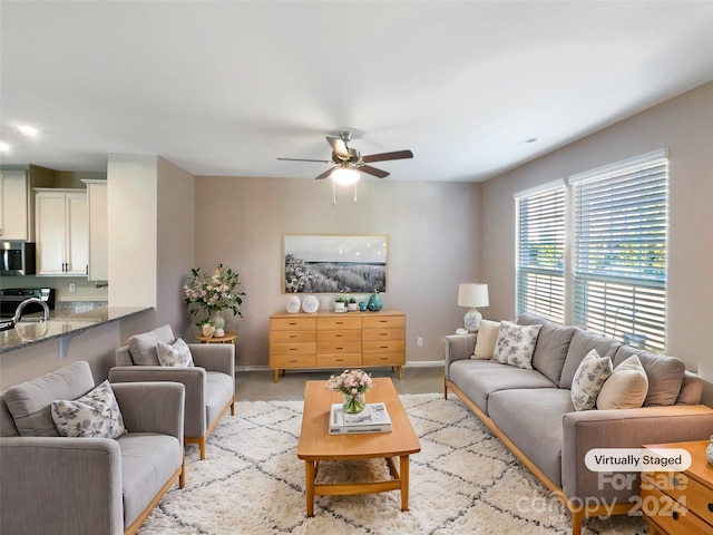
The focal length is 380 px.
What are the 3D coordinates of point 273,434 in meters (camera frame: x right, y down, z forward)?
(-0.70, 1.41, 3.20)

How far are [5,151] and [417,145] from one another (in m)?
4.09

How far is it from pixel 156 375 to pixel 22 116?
220 centimetres

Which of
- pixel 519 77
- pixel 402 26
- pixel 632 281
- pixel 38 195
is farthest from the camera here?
pixel 38 195

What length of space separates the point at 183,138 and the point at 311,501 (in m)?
3.07

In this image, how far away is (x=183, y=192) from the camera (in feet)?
15.2

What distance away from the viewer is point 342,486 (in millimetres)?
2215

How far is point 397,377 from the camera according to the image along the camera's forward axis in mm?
4859

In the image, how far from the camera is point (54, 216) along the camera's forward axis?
4.46 meters

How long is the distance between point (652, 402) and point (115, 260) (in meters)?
4.69

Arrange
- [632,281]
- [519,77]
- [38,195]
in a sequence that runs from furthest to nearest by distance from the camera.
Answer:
[38,195]
[632,281]
[519,77]

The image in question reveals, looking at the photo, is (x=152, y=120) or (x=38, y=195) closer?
(x=152, y=120)

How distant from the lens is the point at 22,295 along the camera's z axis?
4.57m

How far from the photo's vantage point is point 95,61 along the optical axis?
2043 millimetres

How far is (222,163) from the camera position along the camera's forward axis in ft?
14.2

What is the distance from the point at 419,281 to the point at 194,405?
343 cm

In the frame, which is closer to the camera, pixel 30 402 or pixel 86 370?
pixel 30 402

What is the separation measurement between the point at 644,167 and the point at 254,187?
165 inches

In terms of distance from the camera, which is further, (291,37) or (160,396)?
(160,396)

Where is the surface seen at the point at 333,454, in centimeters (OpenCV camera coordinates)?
(-13, 106, 214)

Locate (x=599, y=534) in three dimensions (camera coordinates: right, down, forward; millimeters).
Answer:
(1316, 1442, 2035)

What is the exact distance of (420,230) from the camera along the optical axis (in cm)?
532

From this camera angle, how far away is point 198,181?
16.4 feet
